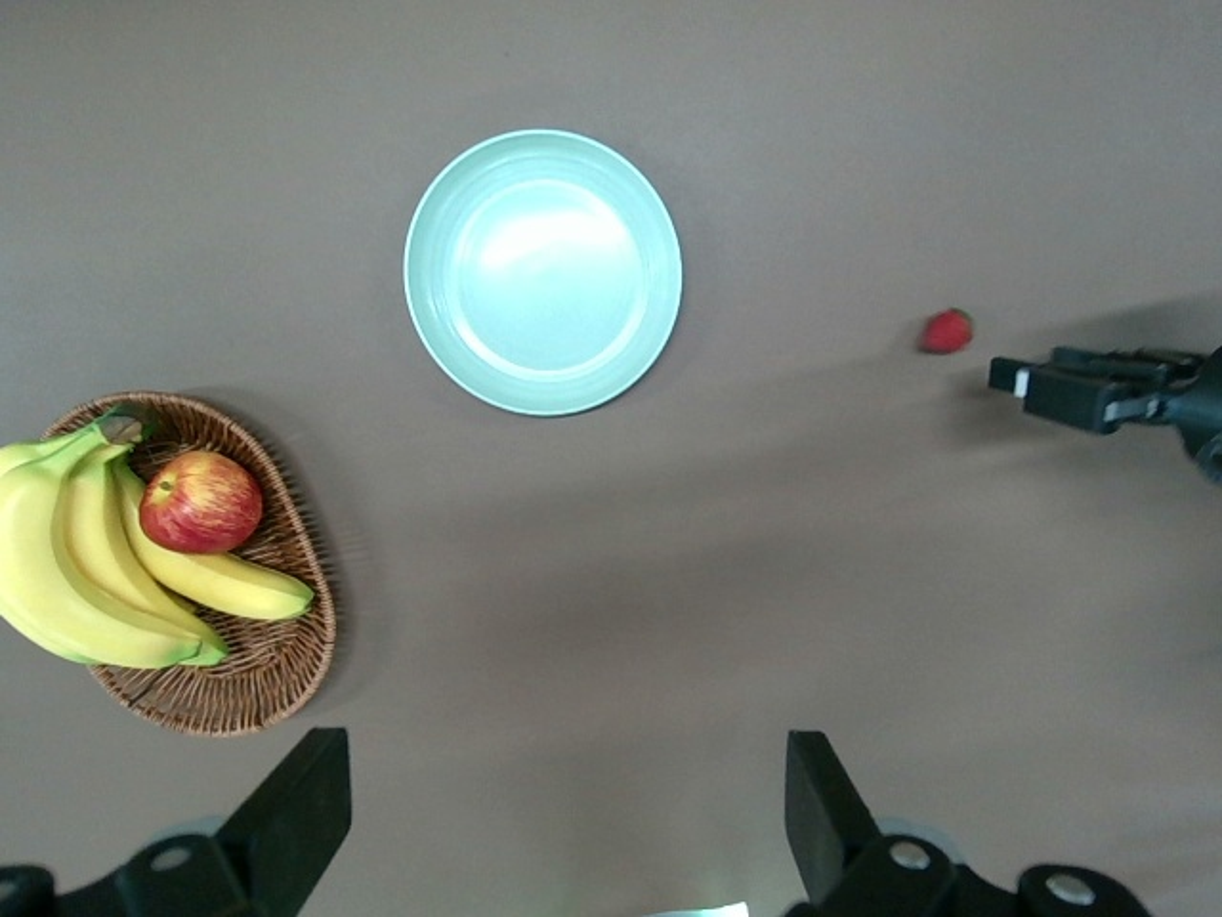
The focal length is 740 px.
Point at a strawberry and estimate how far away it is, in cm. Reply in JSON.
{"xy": [944, 331], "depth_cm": 53.7}
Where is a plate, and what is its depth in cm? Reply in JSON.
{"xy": [545, 272], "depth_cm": 54.3}
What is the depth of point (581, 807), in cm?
63.2
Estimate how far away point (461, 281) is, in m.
0.542
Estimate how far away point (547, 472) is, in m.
0.576
